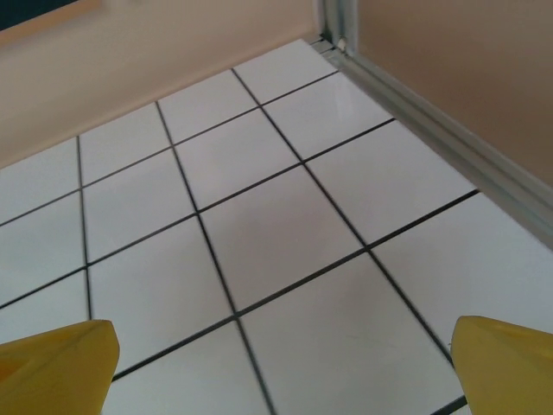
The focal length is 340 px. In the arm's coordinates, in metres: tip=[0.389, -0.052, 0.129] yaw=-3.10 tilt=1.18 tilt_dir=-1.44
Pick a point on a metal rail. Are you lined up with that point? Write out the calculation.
Metal rail: pixel (432, 138)
Where the gripper would land if it went straight down: below the picture
Error right in the picture: about 0.108 m
Error up in the picture: about 0.199 m
Picture right, in the arm's axes = (cos(yaw), sin(yaw)) = (cos(-3.10), sin(-3.10)) = (-0.999, -0.042)
Picture up, in the arm's axes = (-sin(yaw), cos(yaw)) = (0.042, -0.999)
Move = error right * picture right + error up * picture up = 0.108 * (-0.999, -0.042) + 0.199 * (0.042, -0.999) = (-0.100, -0.203) m
New position = tip + move = (0.389, -0.052) + (-0.100, -0.203) = (0.289, -0.255) m
Distance to move = sqrt((-0.100)^2 + (-0.203)^2) = 0.226 m
Lined up (within 0.02 m)? 0.226 >= 0.02, so no
